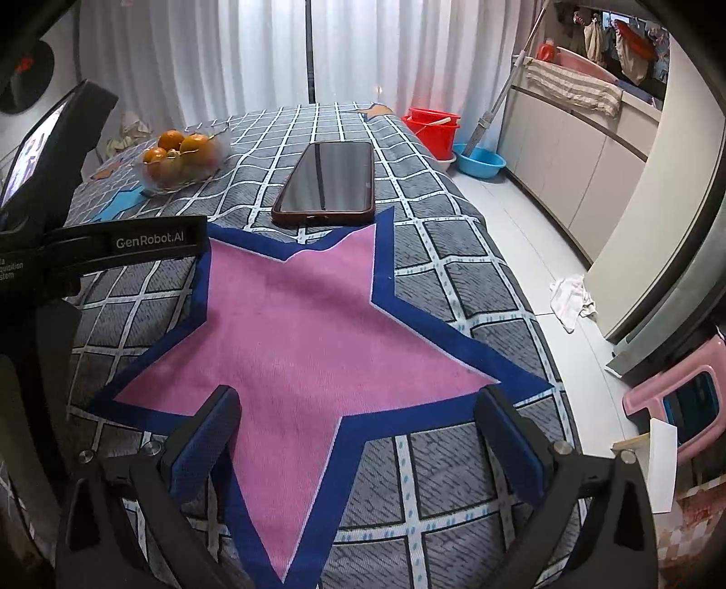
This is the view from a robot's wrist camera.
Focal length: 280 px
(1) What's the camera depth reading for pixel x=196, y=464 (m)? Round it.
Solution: 0.07
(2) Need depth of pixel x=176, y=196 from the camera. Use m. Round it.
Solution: 0.23
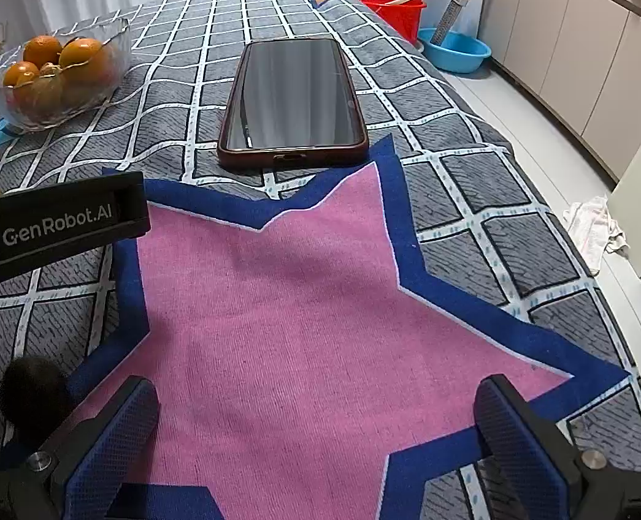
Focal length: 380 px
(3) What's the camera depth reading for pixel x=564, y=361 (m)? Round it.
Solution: 0.11
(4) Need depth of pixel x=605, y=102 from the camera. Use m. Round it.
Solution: 0.94
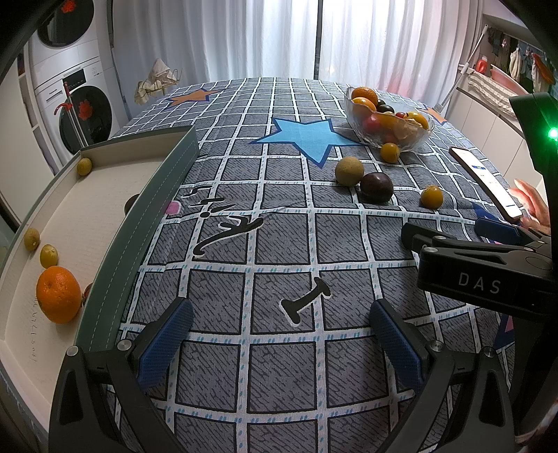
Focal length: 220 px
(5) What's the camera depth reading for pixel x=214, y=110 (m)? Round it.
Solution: 0.30
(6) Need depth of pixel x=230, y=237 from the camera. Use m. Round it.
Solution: 0.14
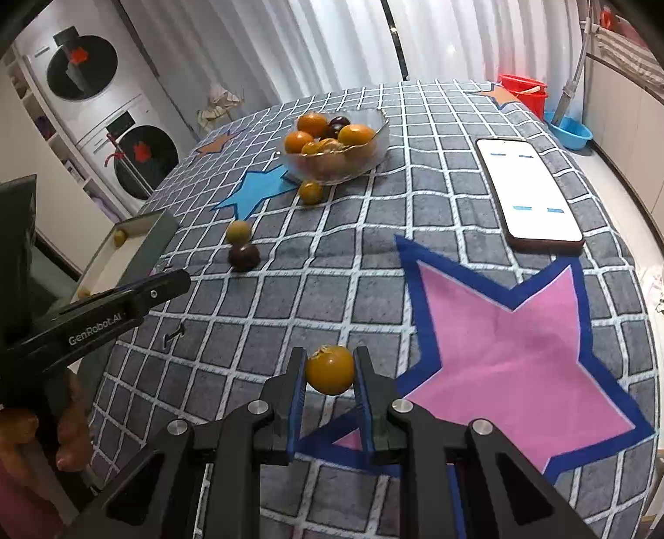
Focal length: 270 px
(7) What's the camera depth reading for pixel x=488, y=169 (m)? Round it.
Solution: 0.21
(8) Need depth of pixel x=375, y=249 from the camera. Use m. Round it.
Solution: 0.20
